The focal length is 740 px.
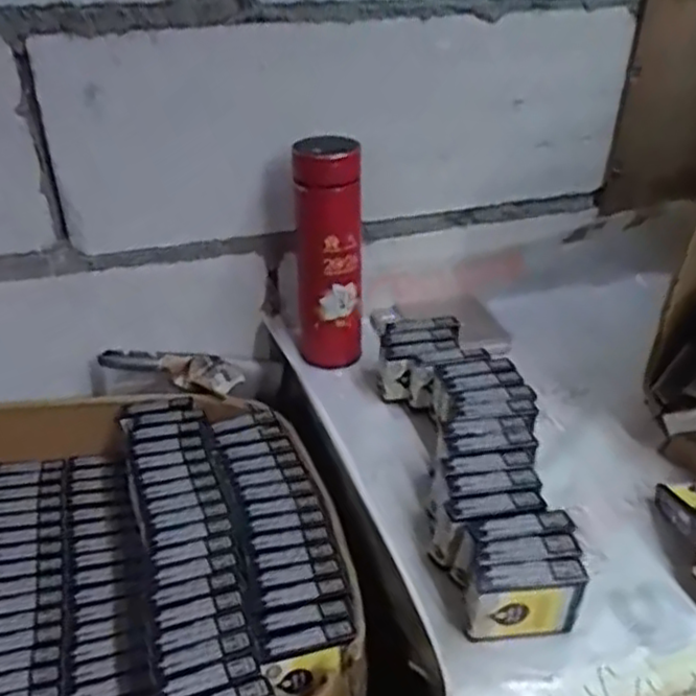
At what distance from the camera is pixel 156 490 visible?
0.650 meters

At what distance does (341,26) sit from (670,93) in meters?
0.408

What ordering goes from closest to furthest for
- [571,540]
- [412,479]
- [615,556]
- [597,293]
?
[571,540] → [615,556] → [412,479] → [597,293]

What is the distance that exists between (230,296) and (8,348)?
236 mm

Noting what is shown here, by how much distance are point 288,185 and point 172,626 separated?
45.4cm

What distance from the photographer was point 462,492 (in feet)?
1.763

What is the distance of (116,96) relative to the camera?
26.31 inches

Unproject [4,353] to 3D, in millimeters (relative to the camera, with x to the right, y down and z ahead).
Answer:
(-361, 6, 777)

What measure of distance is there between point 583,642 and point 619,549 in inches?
3.92

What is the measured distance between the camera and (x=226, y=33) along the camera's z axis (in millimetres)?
667

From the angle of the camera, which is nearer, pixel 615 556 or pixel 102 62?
pixel 615 556

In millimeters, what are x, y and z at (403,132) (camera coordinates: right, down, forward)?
(61, -237, 812)

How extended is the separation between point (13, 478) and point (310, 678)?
0.388 meters

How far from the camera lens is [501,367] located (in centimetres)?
68.6

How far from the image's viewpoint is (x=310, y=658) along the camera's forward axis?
0.521m

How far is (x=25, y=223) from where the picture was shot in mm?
742

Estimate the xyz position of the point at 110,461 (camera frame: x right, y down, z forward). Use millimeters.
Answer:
(-248, 118, 773)

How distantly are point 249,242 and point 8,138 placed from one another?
0.247m

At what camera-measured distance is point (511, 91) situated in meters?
0.810

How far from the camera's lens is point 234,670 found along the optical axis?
0.501 m

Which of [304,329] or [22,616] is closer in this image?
[22,616]

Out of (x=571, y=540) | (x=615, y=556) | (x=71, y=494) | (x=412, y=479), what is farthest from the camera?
(x=71, y=494)

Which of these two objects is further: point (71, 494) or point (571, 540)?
point (71, 494)
